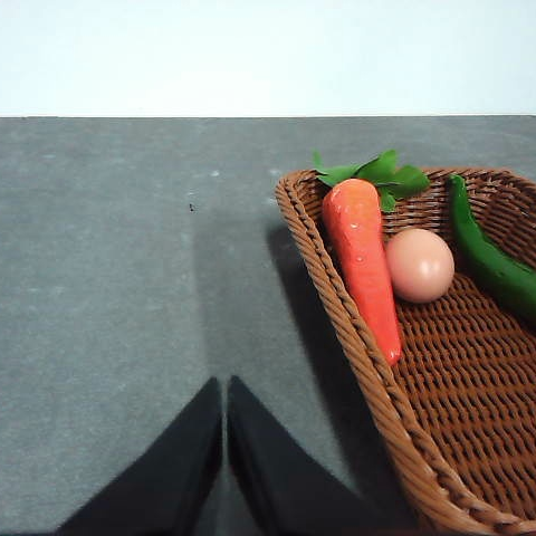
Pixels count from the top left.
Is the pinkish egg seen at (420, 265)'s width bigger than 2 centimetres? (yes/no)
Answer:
Yes
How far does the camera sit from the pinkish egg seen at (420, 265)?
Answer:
About 31.4 centimetres from the camera.
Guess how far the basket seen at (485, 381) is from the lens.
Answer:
Maybe 27.7 centimetres.
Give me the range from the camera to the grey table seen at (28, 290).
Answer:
About 35.7 centimetres from the camera.
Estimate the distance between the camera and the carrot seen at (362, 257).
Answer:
Somewhere near 31.4 centimetres.
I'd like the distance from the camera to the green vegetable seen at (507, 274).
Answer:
It's about 32.7 centimetres away.
